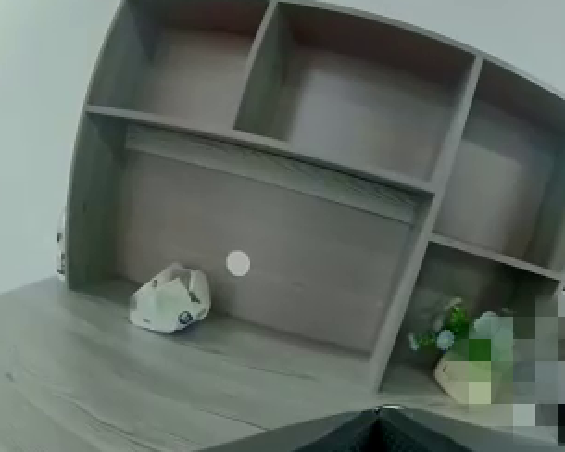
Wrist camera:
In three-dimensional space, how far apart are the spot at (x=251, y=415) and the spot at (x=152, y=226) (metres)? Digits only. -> 0.44
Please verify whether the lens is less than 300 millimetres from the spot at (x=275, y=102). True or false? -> false
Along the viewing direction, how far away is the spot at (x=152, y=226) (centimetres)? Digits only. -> 63
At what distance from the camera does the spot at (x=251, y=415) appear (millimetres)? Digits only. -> 333
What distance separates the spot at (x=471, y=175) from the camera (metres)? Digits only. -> 0.44
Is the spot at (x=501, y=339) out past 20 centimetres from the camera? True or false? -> true
